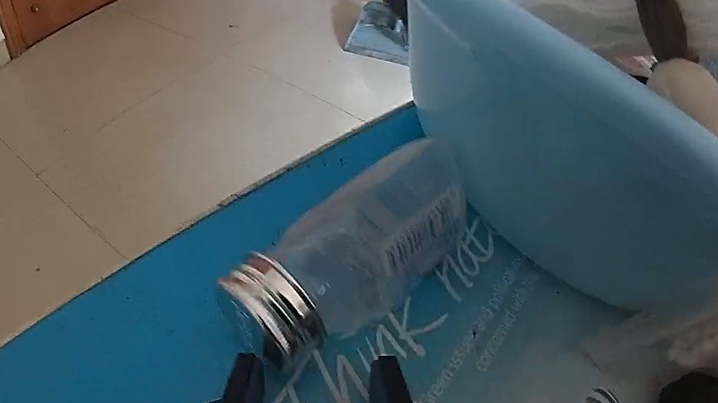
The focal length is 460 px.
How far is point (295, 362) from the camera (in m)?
0.121
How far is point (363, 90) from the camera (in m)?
1.105
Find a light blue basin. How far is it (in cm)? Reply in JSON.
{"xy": [587, 169], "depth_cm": 10.0}
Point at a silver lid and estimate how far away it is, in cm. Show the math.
Location: (275, 318)
Opposite edges: (235, 268), (303, 353)
Span in the image = sqrt((303 - 235)**2 + (353 - 268)**2) = 109 px
Physical span ~ 2.8 cm
Depth = focal length * physical span / span in the image = 460 * 2.8 / 109 = 11.8 cm
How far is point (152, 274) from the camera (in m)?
0.150
